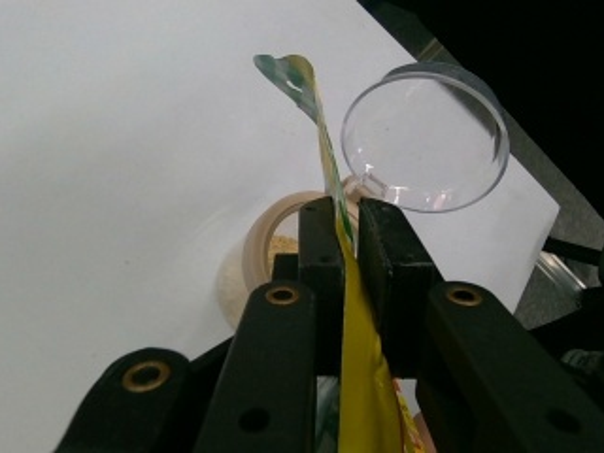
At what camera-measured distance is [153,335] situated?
0.862 ft

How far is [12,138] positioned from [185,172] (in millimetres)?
110

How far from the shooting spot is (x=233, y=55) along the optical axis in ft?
1.15

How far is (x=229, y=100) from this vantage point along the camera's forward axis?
33.5 centimetres

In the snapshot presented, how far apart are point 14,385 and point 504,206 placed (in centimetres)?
43.3

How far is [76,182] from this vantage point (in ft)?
0.89

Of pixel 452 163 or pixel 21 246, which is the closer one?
pixel 452 163

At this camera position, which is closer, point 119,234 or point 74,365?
point 74,365

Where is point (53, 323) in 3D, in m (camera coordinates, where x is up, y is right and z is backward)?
(-0.058, -0.148, -0.244)

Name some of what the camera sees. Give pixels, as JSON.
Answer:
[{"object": "clear plastic cup", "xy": [423, 142]}]

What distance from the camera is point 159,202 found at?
0.29 metres

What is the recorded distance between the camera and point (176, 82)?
0.32m

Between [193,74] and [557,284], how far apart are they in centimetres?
155.5

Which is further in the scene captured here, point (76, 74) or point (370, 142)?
point (76, 74)

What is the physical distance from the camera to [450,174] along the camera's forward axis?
0.21 metres

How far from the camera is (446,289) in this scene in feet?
0.25

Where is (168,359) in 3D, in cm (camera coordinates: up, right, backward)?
(-2.0, -2.0, -6.2)

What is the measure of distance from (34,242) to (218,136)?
0.475 ft
